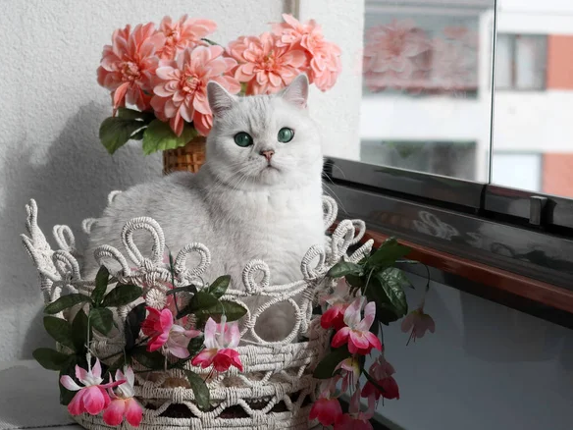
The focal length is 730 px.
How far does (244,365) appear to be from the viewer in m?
0.84

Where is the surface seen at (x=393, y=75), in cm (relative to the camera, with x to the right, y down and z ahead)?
(20, -26, 133)

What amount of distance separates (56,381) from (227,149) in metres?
0.49

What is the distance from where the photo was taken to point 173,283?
32.3 inches

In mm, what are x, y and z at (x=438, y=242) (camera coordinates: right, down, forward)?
(212, 39, 1022)

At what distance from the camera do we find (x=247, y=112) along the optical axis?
103 centimetres

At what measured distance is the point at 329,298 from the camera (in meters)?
0.89

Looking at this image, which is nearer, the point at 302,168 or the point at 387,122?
the point at 302,168

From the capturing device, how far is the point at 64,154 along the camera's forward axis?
1.42 m

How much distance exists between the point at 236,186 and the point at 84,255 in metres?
0.29

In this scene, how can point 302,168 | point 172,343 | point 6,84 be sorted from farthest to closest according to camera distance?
1. point 6,84
2. point 302,168
3. point 172,343

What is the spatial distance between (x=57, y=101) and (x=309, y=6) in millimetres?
551

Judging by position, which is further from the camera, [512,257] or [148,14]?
[148,14]

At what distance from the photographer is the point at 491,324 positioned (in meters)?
0.91

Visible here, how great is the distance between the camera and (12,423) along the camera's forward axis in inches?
38.8

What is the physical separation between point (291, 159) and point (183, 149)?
1.12 ft

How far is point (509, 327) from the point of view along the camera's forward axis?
875 millimetres

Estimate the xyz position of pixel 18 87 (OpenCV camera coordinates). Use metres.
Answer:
(-0.51, -0.24, 1.37)

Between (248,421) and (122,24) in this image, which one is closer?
(248,421)

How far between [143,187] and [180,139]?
5.9 inches

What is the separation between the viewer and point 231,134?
3.38ft

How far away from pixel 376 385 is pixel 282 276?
19 centimetres

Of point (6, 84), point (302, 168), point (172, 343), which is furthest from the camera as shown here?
point (6, 84)
